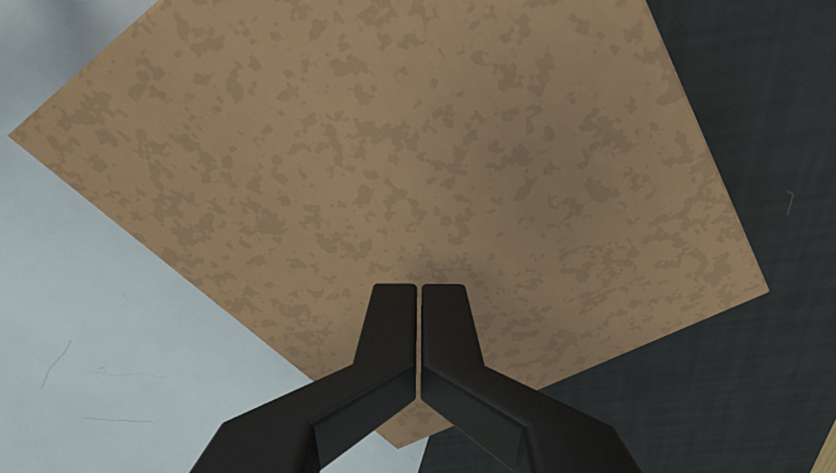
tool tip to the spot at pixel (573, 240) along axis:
33 millimetres
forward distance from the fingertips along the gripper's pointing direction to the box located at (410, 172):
32 millimetres
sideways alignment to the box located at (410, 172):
left by 2 millimetres
